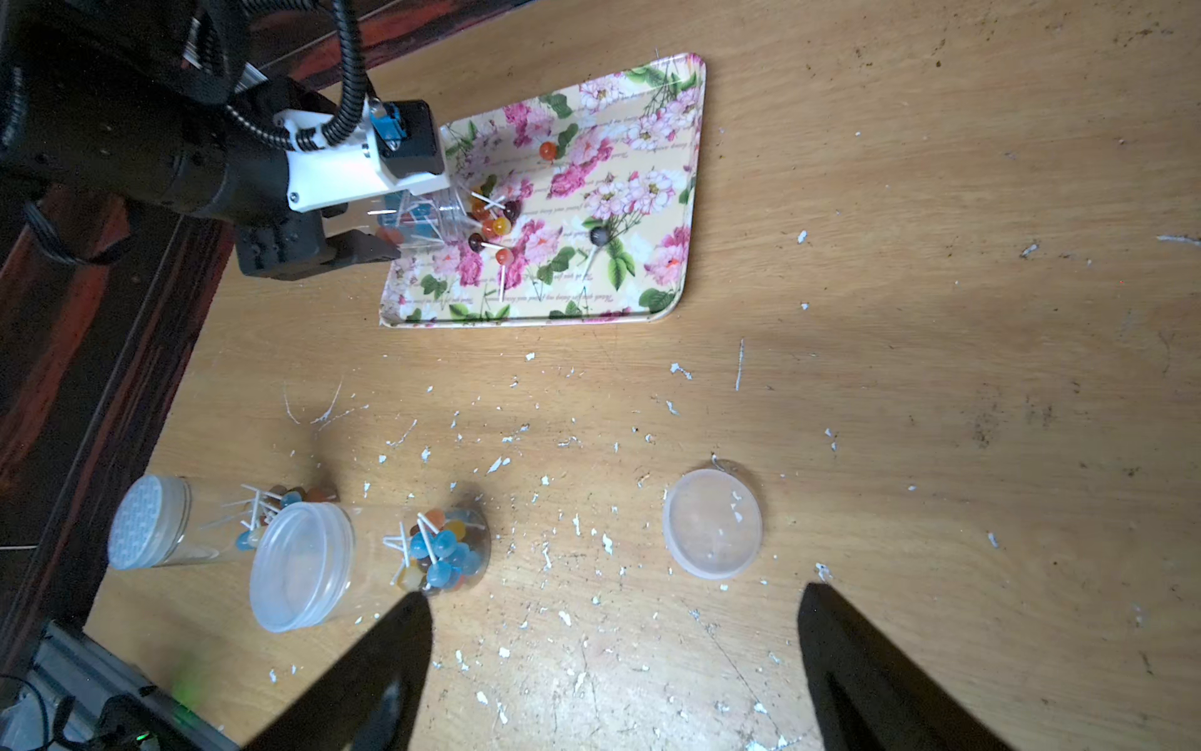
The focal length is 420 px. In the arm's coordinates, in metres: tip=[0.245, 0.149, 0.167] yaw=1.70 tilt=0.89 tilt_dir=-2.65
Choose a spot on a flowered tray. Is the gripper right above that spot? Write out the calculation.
Flowered tray: at (619, 126)
Spot straight below the gripper: (725, 570)
Gap right in the image ≈ -0.059 m
Gap up in the image ≈ 0.316 m
Image right, in the arm's axes = (cos(yaw), sin(yaw)) = (cos(1.70), sin(1.70)) = (-0.129, 0.992)
Image up, in the arm's axes = (-sin(yaw), cos(yaw)) = (-0.992, -0.129)
Move = gap right * image right + gap up * image up = -0.059 * (-0.129, 0.992) + 0.316 * (-0.992, -0.129) = (-0.306, -0.099) m
Target = tip + move = (0.245, 0.149) + (-0.306, -0.099) = (-0.061, 0.050) m
Distance to move = sqrt((-0.306)^2 + (-0.099)^2) = 0.322 m
Lined up (within 0.02 m)? 0.322 >= 0.02, so no
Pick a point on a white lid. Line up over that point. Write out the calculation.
White lid: at (306, 546)
Spot straight below the gripper: (725, 570)
Gap right in the image ≈ -0.187 m
Gap up in the image ≈ 0.009 m
Image right, in the arm's axes = (cos(yaw), sin(yaw)) = (cos(1.70), sin(1.70)) = (-0.129, 0.992)
Image up, in the arm's axes = (-sin(yaw), cos(yaw)) = (-0.992, -0.129)
Move = gap right * image right + gap up * image up = -0.187 * (-0.129, 0.992) + 0.009 * (-0.992, -0.129) = (0.015, -0.187) m
Target = tip + move = (0.245, 0.149) + (0.015, -0.187) = (0.260, -0.038) m
Distance to move = sqrt(0.015^2 + (-0.187)^2) = 0.188 m
Already lined up (within 0.02 m)? 0.188 >= 0.02, so no
